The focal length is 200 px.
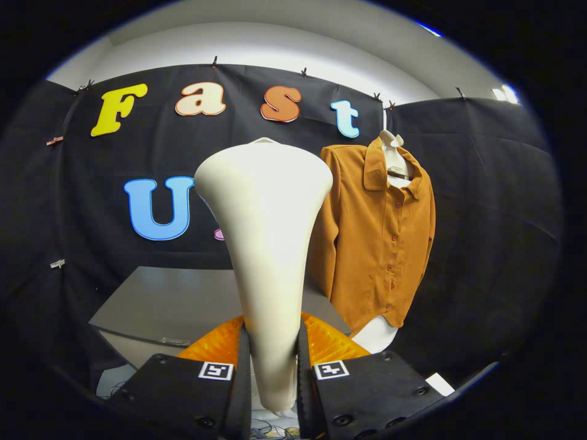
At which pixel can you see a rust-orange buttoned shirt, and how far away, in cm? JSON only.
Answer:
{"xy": [377, 235], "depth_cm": 47.6}

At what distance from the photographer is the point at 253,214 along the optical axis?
9.9 cm

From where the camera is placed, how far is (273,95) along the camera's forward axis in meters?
0.835

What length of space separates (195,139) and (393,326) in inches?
45.30

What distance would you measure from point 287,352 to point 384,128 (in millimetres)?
1579

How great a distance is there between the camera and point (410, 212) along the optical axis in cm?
51.3

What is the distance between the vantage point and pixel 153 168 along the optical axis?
0.685 m

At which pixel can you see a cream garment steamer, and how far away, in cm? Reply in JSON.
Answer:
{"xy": [266, 232], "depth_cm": 9.9}

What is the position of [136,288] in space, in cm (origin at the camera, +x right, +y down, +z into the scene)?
(-39.1, 19.7, 36.0)

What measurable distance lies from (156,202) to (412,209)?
968 millimetres

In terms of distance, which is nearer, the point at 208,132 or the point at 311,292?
the point at 311,292

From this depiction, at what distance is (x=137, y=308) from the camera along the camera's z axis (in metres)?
0.295

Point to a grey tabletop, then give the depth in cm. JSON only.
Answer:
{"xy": [166, 302], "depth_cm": 34.8}

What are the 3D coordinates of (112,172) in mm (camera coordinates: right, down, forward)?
(-792, -260, 593)

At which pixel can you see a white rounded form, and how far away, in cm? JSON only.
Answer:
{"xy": [377, 335], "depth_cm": 52.9}

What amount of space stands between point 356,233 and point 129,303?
22.46 inches

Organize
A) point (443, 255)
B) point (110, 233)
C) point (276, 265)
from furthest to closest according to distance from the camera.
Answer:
point (443, 255), point (110, 233), point (276, 265)

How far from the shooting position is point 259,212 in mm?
99

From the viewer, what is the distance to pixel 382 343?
1.790 feet

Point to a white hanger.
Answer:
(392, 156)

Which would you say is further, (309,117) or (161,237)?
(309,117)

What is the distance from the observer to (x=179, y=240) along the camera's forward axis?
0.795 meters
